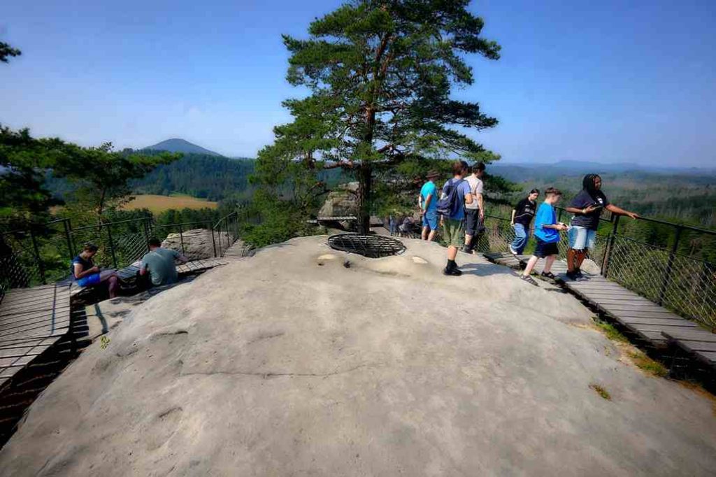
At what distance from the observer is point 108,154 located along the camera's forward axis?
42.1 ft

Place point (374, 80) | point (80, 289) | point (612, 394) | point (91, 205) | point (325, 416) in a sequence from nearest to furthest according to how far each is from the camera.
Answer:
point (325, 416) → point (612, 394) → point (80, 289) → point (374, 80) → point (91, 205)

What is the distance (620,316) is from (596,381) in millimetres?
1997

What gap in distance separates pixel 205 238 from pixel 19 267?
13633mm

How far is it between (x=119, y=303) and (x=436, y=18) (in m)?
14.7

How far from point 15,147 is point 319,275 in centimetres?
1216

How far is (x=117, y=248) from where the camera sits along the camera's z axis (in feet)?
63.9

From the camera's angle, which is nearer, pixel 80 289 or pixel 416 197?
pixel 80 289

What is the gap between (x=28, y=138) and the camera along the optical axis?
1138 cm

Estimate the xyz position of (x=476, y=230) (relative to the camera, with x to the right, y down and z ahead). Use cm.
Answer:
(258, -17, 720)

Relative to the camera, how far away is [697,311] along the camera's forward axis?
6145mm

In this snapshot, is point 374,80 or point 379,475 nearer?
point 379,475

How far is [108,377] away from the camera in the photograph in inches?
144

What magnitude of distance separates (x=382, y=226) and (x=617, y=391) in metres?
23.2

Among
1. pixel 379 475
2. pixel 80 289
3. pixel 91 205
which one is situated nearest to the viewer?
pixel 379 475

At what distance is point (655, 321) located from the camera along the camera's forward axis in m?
4.67

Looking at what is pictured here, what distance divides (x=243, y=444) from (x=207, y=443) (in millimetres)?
259

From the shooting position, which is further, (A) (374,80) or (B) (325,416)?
(A) (374,80)

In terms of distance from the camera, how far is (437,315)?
431cm

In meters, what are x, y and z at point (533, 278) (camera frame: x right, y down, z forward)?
(3.32, 0.76, 6.28)

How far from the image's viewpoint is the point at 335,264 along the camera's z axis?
600 cm

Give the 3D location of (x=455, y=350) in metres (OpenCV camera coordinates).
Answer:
(1.05, 1.20, 3.56)

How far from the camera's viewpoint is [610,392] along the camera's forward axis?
3281mm
